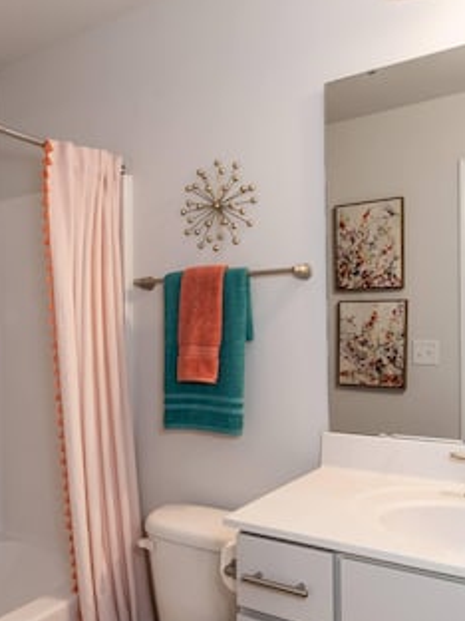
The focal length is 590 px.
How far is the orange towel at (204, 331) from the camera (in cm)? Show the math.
Edge pixels: (204, 266), (196, 384)
Real size ≈ 37.3 cm
Size in the image = √((204 - 196)² + (384 - 266)²) = 118 px
Distance = focal length · real size / size in the image = 590 · 37.3 / 118 = 186.5 cm
